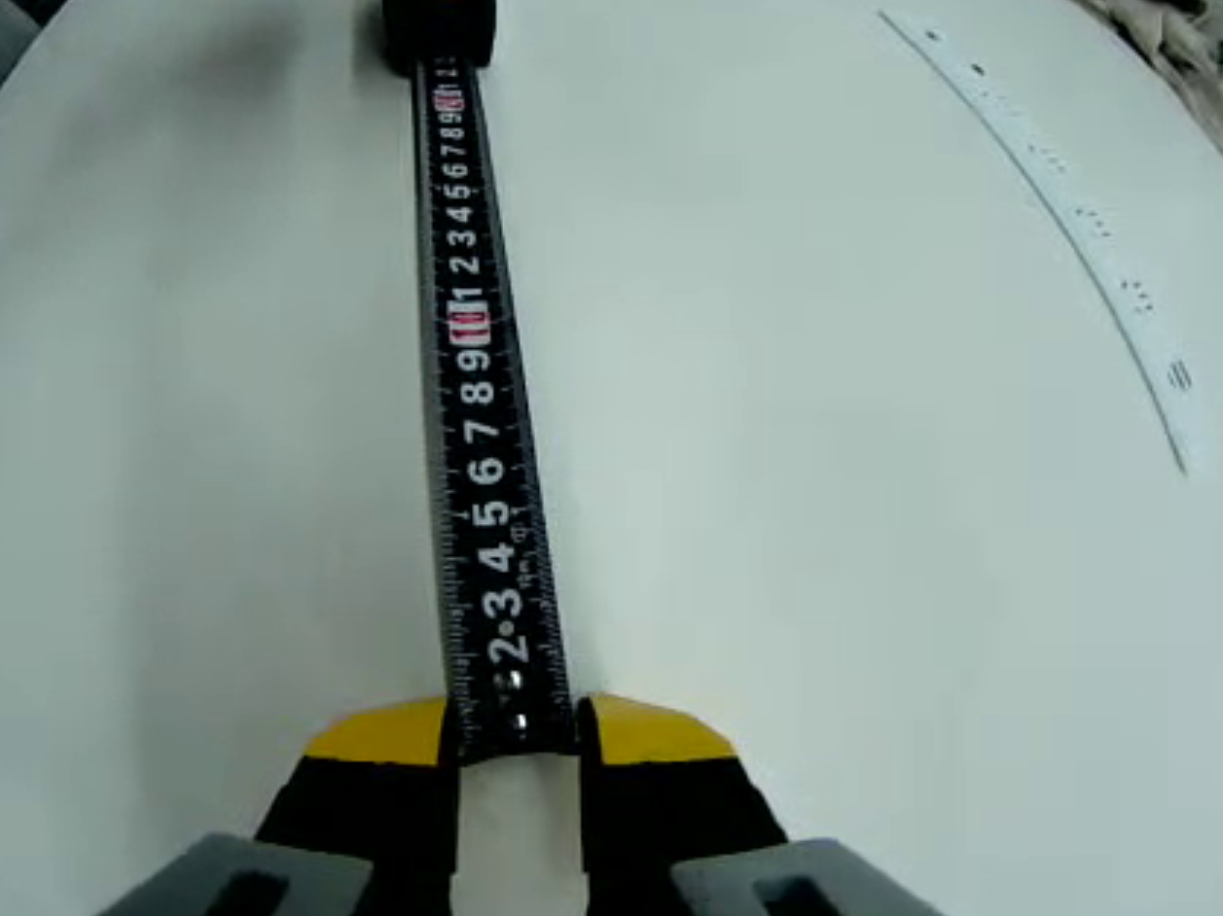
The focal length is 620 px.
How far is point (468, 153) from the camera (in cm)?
18.7
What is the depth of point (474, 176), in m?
0.18
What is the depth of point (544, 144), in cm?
20.3
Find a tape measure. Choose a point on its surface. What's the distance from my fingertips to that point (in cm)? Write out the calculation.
Where the fingertips would meet: at (543, 689), depth ≈ 12.5 cm
Tape measure: at (503, 649), depth ≈ 11.4 cm
Ahead = object depth − fingertip depth = 11.4 − 12.5 = -1.1 cm
Right of the fingertips ≈ -0.8 cm
Down from the fingertips ≈ -1.5 cm
Distance = √(ahead² + right² + down²) = √((-1.1)² + (-0.8)² + (-1.5)²) = 2.0 cm
